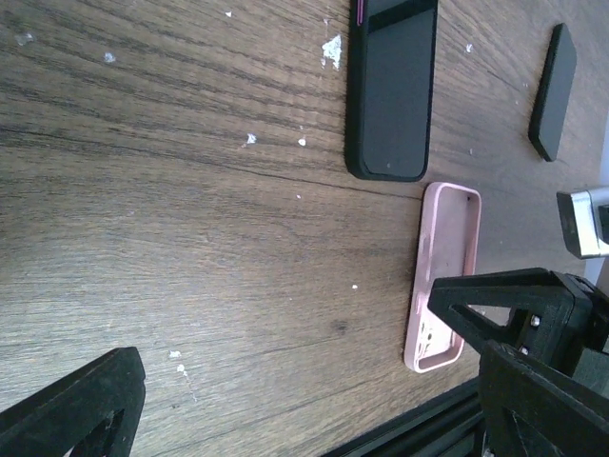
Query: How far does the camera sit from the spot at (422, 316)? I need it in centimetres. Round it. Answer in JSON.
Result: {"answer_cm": 29}
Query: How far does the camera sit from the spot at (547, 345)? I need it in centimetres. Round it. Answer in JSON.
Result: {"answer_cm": 21}
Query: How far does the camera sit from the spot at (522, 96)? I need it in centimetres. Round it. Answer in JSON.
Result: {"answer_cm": 39}
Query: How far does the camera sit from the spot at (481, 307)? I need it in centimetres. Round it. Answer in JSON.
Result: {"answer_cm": 38}
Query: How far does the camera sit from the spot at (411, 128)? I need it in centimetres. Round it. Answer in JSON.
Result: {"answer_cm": 25}
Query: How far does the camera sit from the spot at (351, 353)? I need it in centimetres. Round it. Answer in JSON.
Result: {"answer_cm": 26}
